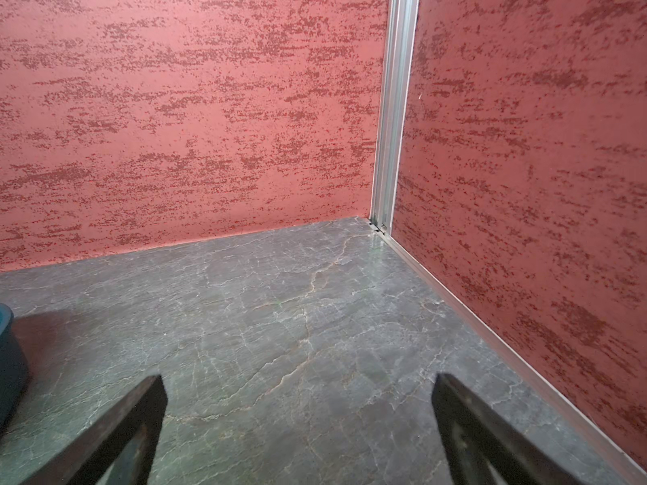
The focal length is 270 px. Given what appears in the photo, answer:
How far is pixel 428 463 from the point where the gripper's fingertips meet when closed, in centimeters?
16.5

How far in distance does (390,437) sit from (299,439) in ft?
0.227

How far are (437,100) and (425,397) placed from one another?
14.05 inches

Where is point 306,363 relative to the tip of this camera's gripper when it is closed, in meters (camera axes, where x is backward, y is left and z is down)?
(-0.169, 0.009, 0.060)

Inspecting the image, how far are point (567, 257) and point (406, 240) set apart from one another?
0.849 ft

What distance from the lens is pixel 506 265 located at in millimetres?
339

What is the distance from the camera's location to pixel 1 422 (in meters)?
0.195

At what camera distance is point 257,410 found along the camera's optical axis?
0.225 m

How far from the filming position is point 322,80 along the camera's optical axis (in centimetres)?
43.5

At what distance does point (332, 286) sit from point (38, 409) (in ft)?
1.007

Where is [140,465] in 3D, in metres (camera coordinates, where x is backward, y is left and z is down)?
(-0.079, 0.056, 0.063)

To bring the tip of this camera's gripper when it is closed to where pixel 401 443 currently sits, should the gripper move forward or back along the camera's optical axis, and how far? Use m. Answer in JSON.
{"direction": "forward", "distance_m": 0.116}

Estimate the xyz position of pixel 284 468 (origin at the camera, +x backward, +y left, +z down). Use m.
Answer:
(-0.193, 0.029, 0.149)

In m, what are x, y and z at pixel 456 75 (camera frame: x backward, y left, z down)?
(-0.365, -0.169, -0.201)

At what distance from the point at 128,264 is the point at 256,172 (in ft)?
0.799

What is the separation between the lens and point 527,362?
13.15 inches

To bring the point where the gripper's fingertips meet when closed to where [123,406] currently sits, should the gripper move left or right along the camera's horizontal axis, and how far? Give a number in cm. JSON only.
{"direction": "left", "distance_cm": 4.9}

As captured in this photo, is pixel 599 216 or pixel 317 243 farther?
pixel 317 243

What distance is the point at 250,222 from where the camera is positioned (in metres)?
0.499

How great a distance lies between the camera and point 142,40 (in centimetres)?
33.5

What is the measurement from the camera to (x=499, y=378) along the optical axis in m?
0.259

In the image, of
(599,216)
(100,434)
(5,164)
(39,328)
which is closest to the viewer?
(100,434)

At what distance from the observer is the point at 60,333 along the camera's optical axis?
281mm

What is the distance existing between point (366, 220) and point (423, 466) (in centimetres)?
42.1

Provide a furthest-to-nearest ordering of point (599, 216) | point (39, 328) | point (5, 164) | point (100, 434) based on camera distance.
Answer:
point (5, 164), point (39, 328), point (599, 216), point (100, 434)

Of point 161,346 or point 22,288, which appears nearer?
point 161,346

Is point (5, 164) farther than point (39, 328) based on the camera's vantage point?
Yes
